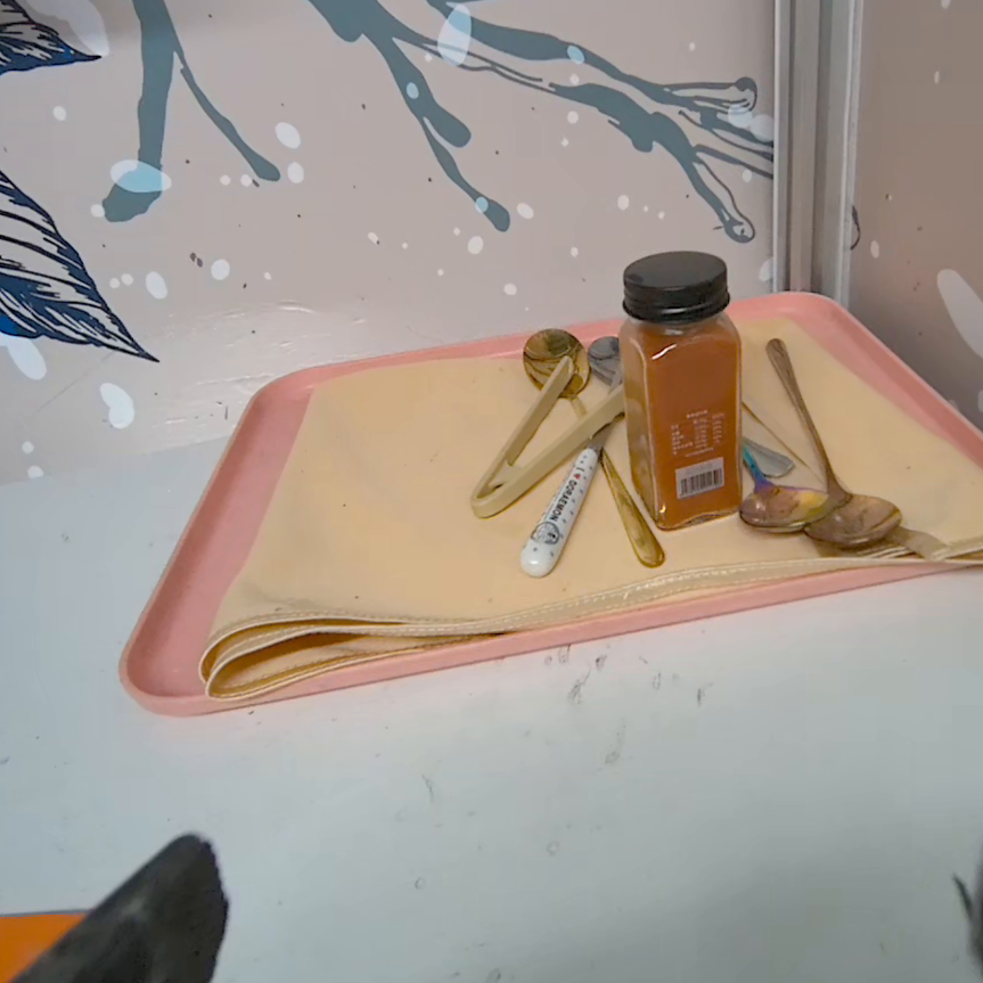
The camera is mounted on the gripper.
<question>Ignore everything else; how wide is the spice jar? Tell me briefly.</question>
<answer>Best guess: 47 mm.</answer>
<question>distance the pink tray near [158, 665] and the spice jar near [674, 338]
Tell me briefly.</question>
<answer>~241 mm</answer>
<question>What distance is the pink tray from the camera at? Tell me briefly.</question>
<answer>Close to 309 mm.</answer>
<question>How long is the spice jar? Tell me briefly.</question>
<answer>Roughly 112 mm.</answer>
